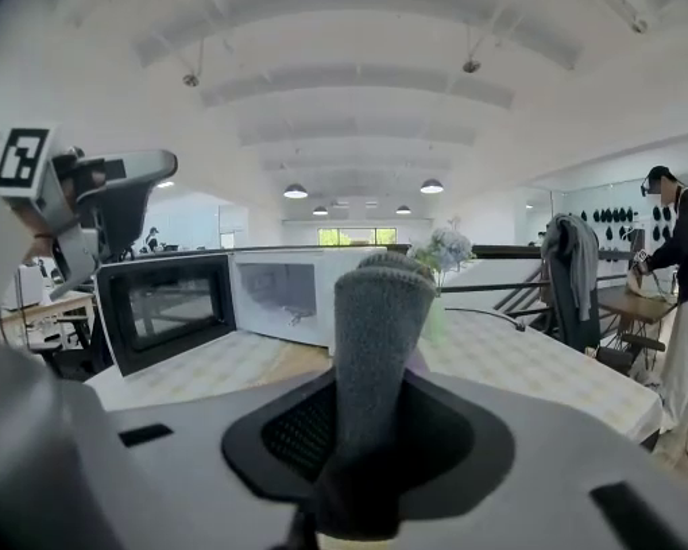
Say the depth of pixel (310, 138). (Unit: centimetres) 410.6 cm
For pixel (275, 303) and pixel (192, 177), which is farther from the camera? pixel (192, 177)
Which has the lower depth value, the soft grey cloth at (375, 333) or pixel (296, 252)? the soft grey cloth at (375, 333)
